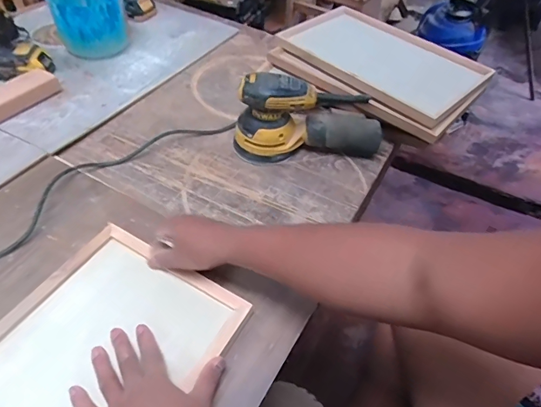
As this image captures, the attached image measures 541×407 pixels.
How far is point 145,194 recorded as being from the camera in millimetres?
655

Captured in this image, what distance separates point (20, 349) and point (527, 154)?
2.52m

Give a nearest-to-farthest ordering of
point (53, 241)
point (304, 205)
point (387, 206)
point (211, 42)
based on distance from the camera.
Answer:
point (53, 241), point (304, 205), point (211, 42), point (387, 206)

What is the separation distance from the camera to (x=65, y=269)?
0.52 meters

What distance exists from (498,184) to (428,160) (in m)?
0.38

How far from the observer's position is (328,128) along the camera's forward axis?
0.69m

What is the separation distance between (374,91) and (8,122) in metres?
0.67

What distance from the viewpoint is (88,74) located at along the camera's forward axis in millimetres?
864

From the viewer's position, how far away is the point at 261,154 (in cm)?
70.8

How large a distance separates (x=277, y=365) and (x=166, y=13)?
37.85 inches

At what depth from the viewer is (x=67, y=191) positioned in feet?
2.08

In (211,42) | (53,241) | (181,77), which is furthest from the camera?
(211,42)

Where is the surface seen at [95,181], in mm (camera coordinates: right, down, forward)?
(-285, -36, 658)

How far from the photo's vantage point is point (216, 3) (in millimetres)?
2183

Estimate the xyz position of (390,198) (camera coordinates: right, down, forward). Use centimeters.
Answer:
(57.2, -2.6, 188.8)

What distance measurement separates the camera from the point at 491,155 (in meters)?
2.20

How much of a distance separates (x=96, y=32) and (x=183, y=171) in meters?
0.41

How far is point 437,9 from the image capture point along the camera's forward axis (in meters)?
2.04

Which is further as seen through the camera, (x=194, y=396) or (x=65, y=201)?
(x=65, y=201)

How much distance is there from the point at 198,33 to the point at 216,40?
5.4 cm

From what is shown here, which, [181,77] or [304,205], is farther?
[181,77]

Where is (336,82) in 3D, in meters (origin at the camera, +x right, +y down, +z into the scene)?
(0.131, -0.239, 0.784)
